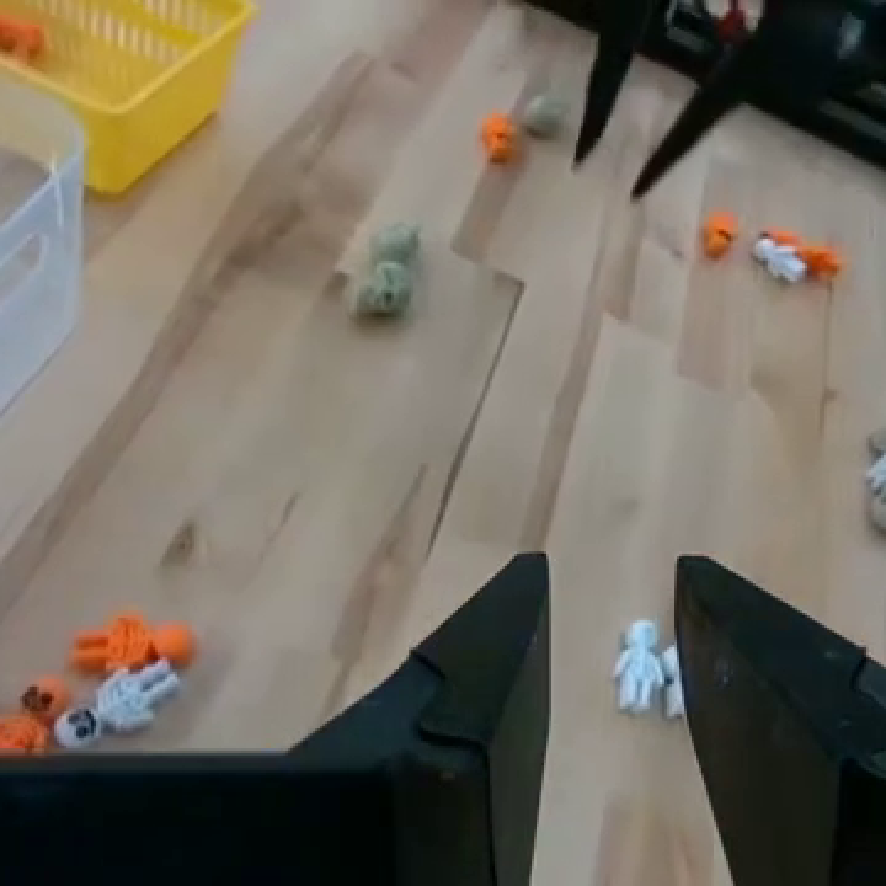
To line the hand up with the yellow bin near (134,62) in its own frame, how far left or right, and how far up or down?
left 217mm; up 103mm
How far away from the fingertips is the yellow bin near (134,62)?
about 418mm
